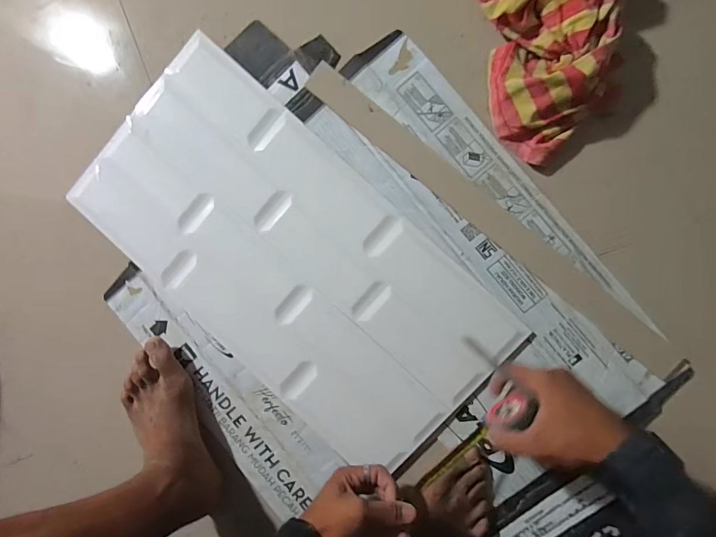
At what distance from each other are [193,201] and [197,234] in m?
0.04

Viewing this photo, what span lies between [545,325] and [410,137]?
306 mm

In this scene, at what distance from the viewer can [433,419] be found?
1.641ft

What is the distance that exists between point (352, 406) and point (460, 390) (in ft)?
0.48

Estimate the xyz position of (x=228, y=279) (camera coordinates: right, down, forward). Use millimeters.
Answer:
(-181, 17, 507)

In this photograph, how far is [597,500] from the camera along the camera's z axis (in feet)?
1.62

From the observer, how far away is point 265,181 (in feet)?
1.64

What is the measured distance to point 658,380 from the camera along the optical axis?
0.49 meters

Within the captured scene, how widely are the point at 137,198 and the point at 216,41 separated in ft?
0.78

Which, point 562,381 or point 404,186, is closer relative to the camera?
point 562,381

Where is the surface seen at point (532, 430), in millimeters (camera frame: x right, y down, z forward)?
(179, 168, 388)

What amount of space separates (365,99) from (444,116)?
10.6 cm

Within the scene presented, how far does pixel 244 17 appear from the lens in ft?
1.68

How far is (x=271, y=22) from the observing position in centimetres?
51.3

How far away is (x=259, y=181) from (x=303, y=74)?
152 millimetres

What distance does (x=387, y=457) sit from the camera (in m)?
0.50

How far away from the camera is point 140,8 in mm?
512

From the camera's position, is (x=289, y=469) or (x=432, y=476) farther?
(x=289, y=469)

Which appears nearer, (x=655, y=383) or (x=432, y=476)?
(x=432, y=476)

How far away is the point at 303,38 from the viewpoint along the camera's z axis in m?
0.51

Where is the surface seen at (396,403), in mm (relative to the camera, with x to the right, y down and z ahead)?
(51, 185, 504)
